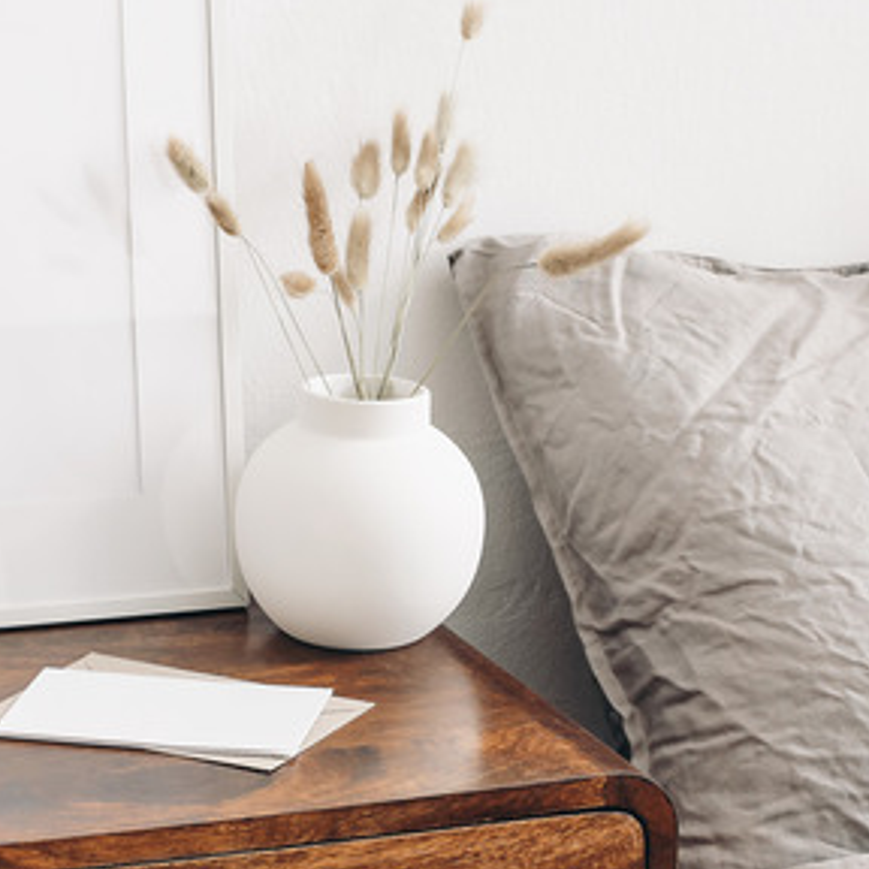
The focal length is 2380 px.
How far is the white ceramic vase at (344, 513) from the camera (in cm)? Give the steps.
Edges: (344, 375), (344, 651)
Real size ≈ 15.8 cm
Apparent size = 651 - 375 = 276 px
Distance = focal length · real size / apparent size = 2380 · 15.8 / 276 = 136.2 cm
